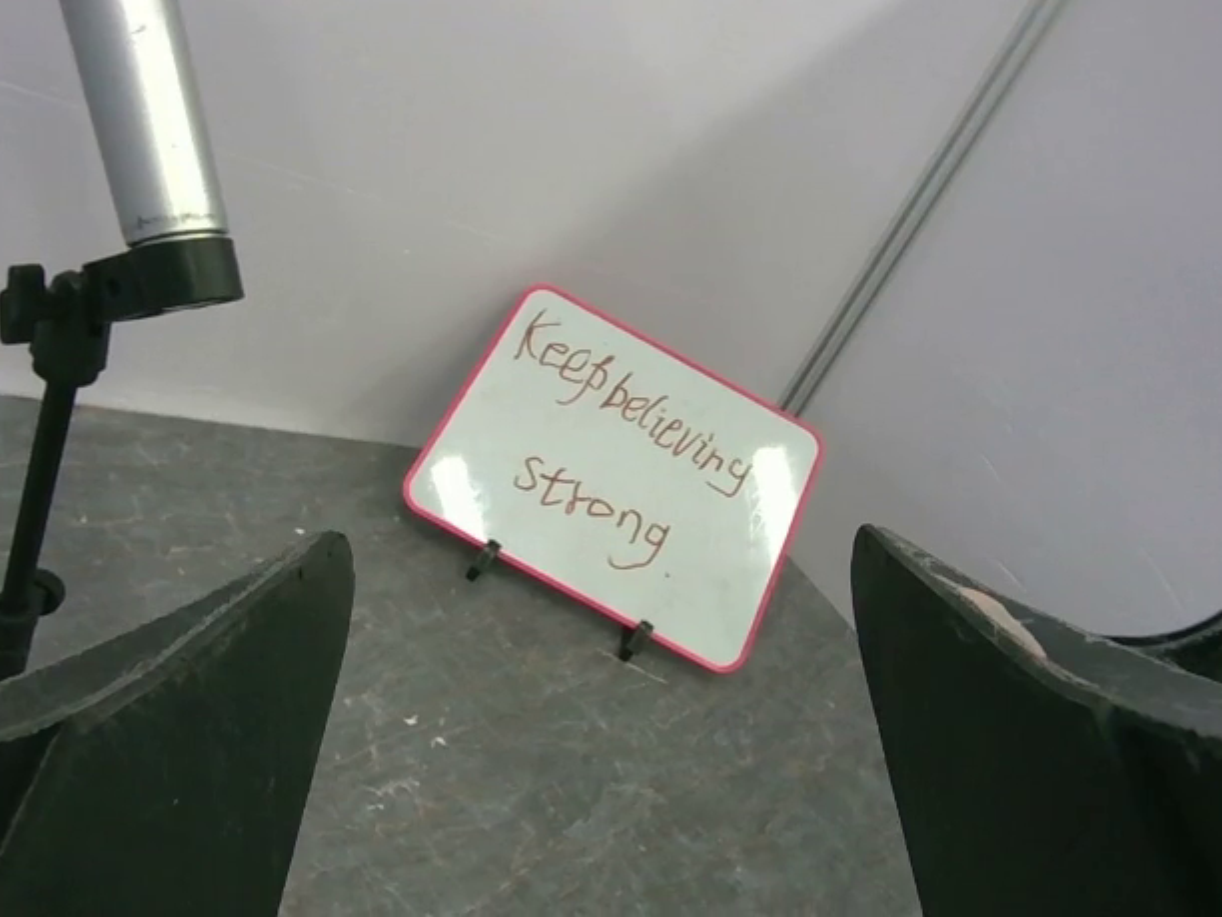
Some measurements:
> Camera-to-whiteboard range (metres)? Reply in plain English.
The photo places the whiteboard at a depth of 0.829 meters.
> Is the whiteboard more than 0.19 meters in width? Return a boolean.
True
